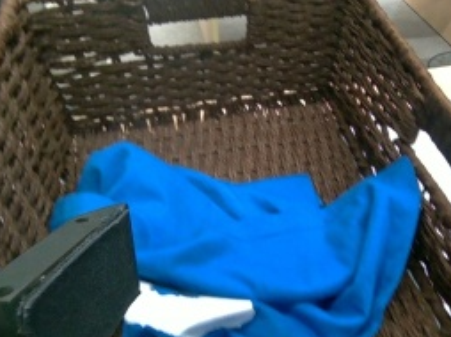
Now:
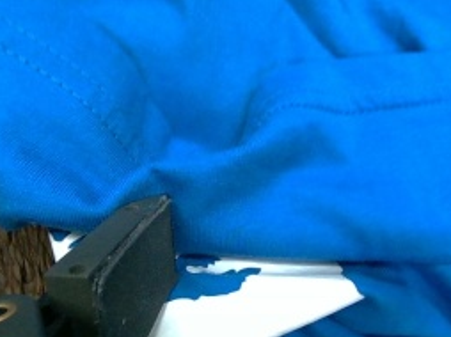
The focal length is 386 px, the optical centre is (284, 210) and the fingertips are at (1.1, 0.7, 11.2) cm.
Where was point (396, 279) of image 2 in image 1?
[277, 308]
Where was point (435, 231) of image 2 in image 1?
[293, 280]
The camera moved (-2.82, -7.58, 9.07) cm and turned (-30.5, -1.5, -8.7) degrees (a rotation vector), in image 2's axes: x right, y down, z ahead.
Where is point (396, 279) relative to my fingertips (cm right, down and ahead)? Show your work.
Match in image 1: (277, 308)
Lens distortion: small
Without the rotation = (277, 308) rotated by (30.5, 1.5, 8.7) degrees = (288, 97)
Shift in y = 97 - 279 = -182 px
Pixels from centre = 97 - 210 = -113 px
Depth = (focal length · move down - pixels from centre · move ahead) / shift = (386 · (-7.58) - (-113) · 9.07) / (-182) = (-2925.88 - (-1024.91)) / (-182) = -1900.97 / (-182) = 10.4 cm
Right of the camera = (x - centre x) · depth / focal length = (396 - 284) · 10.4 / 386 = 3.0 cm
Down from the camera = (y - centre y) · depth / focal length = (279 - 210) · 10.4 / 386 = 1.9 cm
Offset = (right, down, depth) - fingertips = (3.0, 1.9, 10.4) - (1.1, 0.7, 11.2) = (1.9, 1.2, -0.8) cm
Would the fingertips close on that exact spot? maybe
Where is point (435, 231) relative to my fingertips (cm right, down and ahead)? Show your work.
Match in image 1: (293, 280)
Lens distortion: small
Without the rotation = (293, 280) rotated by (30.5, 1.5, 8.7) degrees = (309, 70)
Shift in y = 70 - 231 = -161 px
Pixels from centre = 70 - 210 = -140 px
Depth = (focal length · move down - pixels from centre · move ahead) / shift = (386 · (-7.58) - (-140) · 9.07) / (-161) = (-2925.88 - (-1269.8)) / (-161) = -1656.08 / (-161) = 10.3 cm
Right of the camera = (x - centre x) · depth / focal length = (435 - 284) · 10.3 / 386 = 4.0 cm
Down from the camera = (y - centre y) · depth / focal length = (231 - 210) · 10.3 / 386 = 0.6 cm
Offset = (right, down, depth) - fingertips = (4.0, 0.6, 10.3) - (1.1, 0.7, 11.2) = (2.9, -0.1, -0.9) cm
Would the fingertips close on that exact spot? maybe
